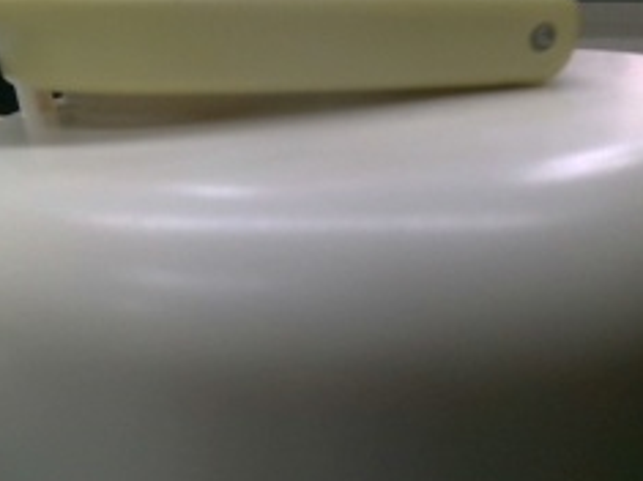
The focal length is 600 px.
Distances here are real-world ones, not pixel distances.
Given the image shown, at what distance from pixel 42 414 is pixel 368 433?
0.03 meters

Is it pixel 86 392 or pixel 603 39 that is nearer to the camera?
pixel 86 392

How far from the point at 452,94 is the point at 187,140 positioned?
3.1 cm

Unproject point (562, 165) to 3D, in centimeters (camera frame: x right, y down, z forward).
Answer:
(2.2, -0.7, 5.7)

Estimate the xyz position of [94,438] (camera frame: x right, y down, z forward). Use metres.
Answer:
(-0.022, 0.019, 0.054)

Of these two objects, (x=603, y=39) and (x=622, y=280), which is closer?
(x=622, y=280)

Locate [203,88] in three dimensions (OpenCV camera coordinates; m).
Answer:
(-0.013, -0.016, 0.065)

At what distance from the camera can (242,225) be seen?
52 mm

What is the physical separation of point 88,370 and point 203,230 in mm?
16

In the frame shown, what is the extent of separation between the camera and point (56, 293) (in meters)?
0.05

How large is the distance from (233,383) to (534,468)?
0.092ft

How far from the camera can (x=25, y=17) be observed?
2.43 inches

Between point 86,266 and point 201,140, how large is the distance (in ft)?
0.06

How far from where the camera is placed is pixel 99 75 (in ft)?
0.21

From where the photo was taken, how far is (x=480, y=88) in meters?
0.07

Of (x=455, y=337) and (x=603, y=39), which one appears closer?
(x=455, y=337)

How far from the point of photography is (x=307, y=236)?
5.1 cm

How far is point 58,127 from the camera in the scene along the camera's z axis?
69 mm

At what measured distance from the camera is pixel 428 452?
2.01 inches

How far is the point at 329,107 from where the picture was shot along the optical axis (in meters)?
0.07

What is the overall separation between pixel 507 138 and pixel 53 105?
0.05 meters
